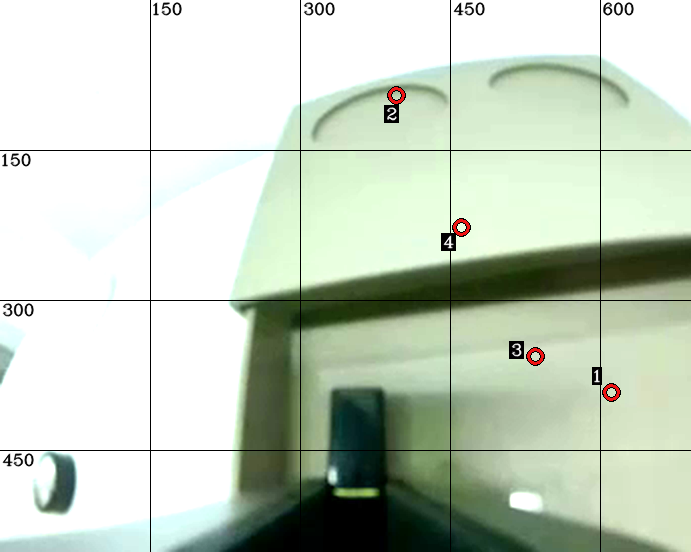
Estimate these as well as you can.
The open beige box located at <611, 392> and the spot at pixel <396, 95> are 8 inches apart.
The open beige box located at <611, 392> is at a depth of 3 inches.
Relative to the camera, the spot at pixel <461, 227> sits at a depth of 4 inches.
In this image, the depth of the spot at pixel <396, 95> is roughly 7 inches.
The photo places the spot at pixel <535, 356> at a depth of 4 inches.
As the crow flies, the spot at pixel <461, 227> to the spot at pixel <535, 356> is 2 inches.
